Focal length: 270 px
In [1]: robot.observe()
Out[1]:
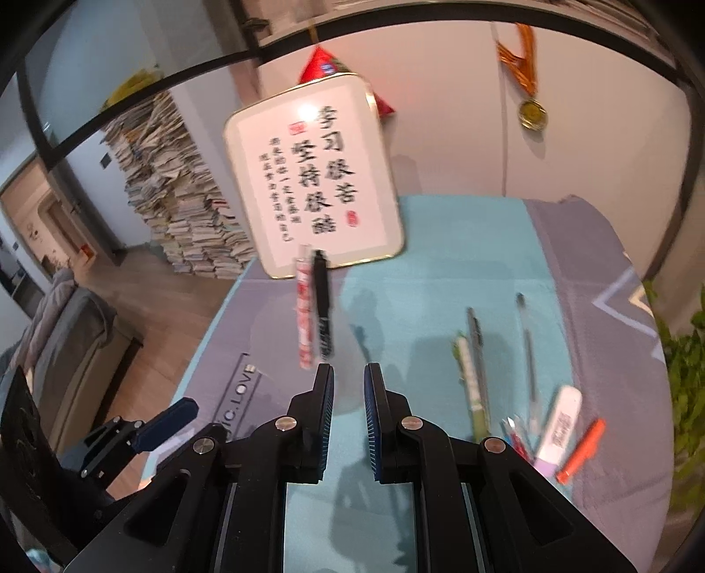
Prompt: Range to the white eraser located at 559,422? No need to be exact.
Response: 152 mm

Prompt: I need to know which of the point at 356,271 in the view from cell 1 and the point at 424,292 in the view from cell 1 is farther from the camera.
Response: the point at 356,271 in the view from cell 1

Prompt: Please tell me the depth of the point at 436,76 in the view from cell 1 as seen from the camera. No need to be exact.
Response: 370 mm

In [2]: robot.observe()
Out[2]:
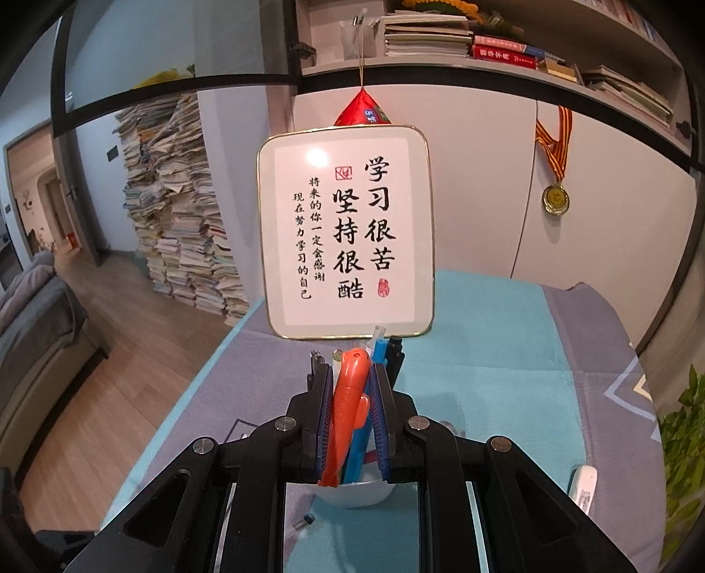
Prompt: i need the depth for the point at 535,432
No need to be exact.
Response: 195 mm

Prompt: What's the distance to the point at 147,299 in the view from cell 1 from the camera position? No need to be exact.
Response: 1508 mm

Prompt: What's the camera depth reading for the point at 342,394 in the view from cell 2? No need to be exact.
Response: 114 mm

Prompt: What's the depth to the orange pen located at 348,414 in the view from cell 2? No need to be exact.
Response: 112 mm

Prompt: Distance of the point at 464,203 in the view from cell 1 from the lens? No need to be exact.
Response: 376 mm

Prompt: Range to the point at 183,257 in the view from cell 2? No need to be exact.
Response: 1058 mm

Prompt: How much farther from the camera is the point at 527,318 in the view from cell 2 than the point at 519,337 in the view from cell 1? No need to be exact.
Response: 89 mm

